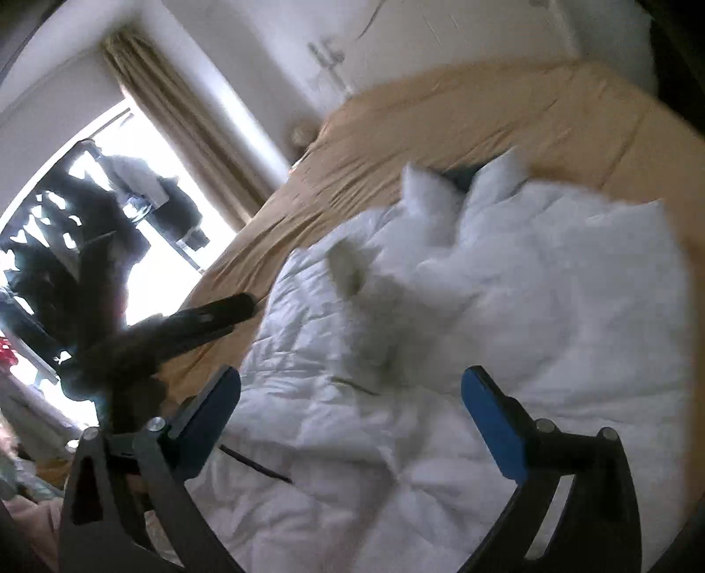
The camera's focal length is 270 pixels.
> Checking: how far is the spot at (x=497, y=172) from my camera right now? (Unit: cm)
~28.2 centimeters
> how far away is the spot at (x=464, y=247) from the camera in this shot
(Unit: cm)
~25.7 centimeters
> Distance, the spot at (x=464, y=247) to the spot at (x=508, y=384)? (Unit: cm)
~14.8 centimeters
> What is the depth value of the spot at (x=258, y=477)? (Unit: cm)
~21.3 centimeters
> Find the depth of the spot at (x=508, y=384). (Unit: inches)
~6.3 inches
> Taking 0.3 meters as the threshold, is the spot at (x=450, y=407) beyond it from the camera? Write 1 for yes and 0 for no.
0
